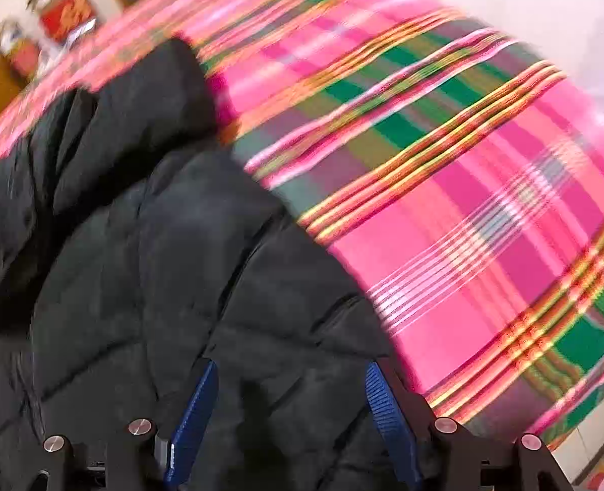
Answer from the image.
<question>Let me know the depth of pixel [116, 221]. [metres] Digits only.</question>
<answer>0.201</answer>
<question>Which of pixel [361, 30] and pixel [188, 144] is the camera farther from?</question>
<answer>pixel [361, 30]</answer>
<question>Checking: how far is pixel [484, 119] from my camera right now? [metres] Digits only.</question>
<answer>0.208</answer>
<question>For this image, is pixel [303, 224] less than 0.1m away from the camera? True or false?</question>
<answer>False.</answer>
